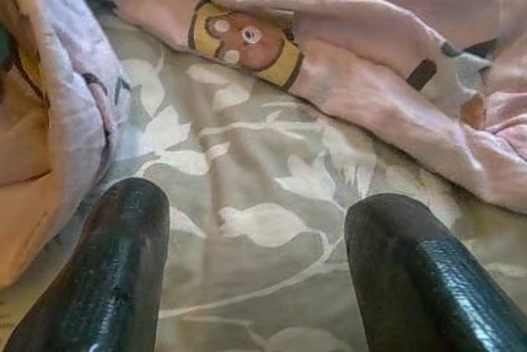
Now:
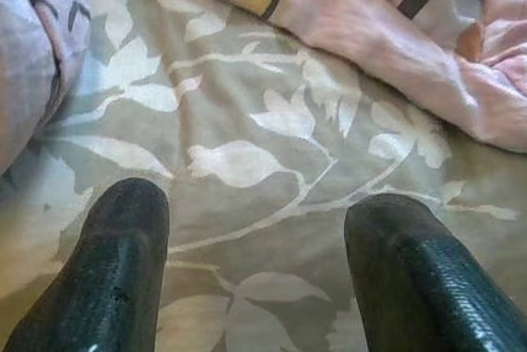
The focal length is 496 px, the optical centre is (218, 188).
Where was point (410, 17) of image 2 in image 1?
[418, 89]
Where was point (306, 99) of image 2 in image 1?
[326, 164]
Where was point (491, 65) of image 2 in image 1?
[495, 133]
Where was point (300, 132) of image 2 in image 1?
[322, 194]
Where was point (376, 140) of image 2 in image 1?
hidden
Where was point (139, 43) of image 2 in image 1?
[171, 111]
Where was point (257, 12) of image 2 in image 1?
[278, 84]
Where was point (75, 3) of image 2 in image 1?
[119, 79]
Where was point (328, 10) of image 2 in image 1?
[344, 82]
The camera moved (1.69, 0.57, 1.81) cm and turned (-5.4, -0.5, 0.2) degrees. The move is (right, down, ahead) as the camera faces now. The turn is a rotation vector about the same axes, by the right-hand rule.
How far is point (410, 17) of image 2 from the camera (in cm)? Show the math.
Same point in image 1: (418, 89)
Lens distortion: small
Without the rotation = (418, 89) rotated by (5.4, 0.5, -0.2) degrees = (427, 38)
Disparity in y = 38 - 17 = 21 px
Pixels from centre = 38 - 188 = -150 px
Depth = (focal length * move down - pixels from centre * move ahead) / disparity = (496 * 0.57 - (-150) * 1.81) / 21 = (282.72 - (-271.5)) / 21 = 554.22 / 21 = 26.4 cm
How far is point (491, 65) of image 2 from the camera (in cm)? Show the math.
Same point in image 1: (495, 133)
Lens distortion: small
Without the rotation = (495, 133) rotated by (5.4, 0.5, -0.2) degrees = (505, 84)
Disparity in y = 84 - 65 = 19 px
Pixels from centre = 84 - 188 = -104 px
Depth = (focal length * move down - pixels from centre * move ahead) / disparity = (496 * 0.57 - (-104) * 1.81) / 19 = (282.72 - (-188.24)) / 19 = 470.96 / 19 = 24.8 cm
